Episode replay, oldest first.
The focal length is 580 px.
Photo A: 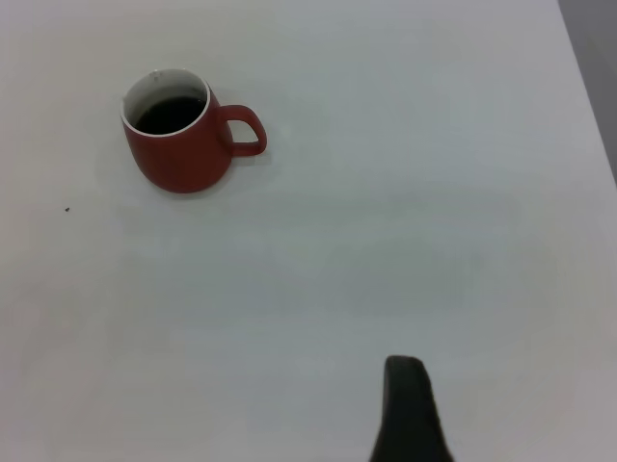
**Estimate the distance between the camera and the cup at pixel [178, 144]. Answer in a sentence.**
The camera is 508 mm from the cup at pixel [178, 144].

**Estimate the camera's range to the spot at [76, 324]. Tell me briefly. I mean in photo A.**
Estimated at 511 mm.

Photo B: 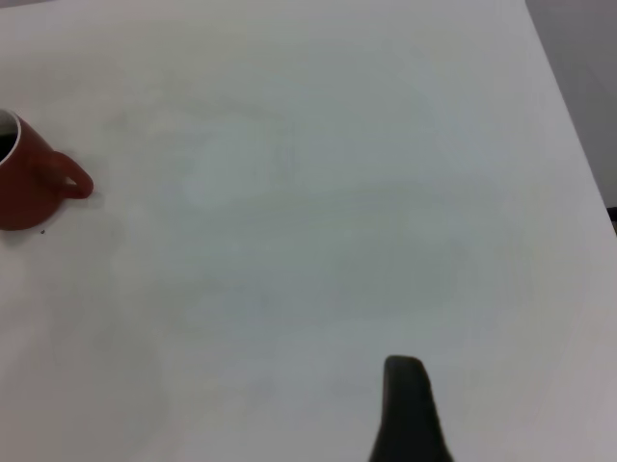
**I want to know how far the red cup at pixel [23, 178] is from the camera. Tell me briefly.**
About 514 mm from the camera.

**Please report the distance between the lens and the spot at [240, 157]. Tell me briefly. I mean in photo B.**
592 mm, roughly.

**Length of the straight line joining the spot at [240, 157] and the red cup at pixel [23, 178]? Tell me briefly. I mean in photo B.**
~198 mm

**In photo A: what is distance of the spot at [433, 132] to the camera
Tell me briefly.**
Roughly 601 mm.

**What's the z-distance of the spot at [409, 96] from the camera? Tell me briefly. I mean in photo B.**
About 619 mm from the camera.

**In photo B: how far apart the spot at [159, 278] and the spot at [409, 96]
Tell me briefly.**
About 317 mm.

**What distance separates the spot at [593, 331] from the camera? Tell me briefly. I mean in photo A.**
Estimated at 494 mm.

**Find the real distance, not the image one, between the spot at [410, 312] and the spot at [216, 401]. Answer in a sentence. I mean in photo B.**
It's about 178 mm.

